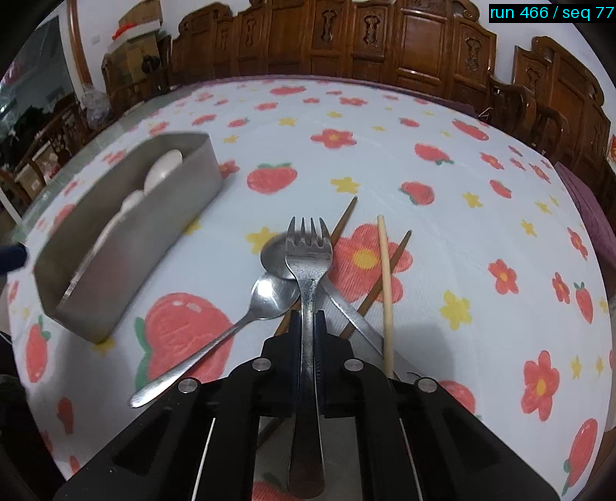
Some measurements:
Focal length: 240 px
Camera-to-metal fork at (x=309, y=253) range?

Estimated at 14.8 cm.

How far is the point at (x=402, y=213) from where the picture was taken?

Looks like 18.7 cm.

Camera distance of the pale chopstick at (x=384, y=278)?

15.0 cm from the camera.

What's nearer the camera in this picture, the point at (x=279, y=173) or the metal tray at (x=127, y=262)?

Looks like the metal tray at (x=127, y=262).

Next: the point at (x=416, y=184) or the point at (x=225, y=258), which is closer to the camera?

Pretty sure it's the point at (x=225, y=258).

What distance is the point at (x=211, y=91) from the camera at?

Depth: 50.4 cm.

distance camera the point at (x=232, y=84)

52.6 cm.

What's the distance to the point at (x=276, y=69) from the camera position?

99.3 cm from the camera.

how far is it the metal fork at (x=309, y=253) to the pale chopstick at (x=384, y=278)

Best guess: 5.2 cm.

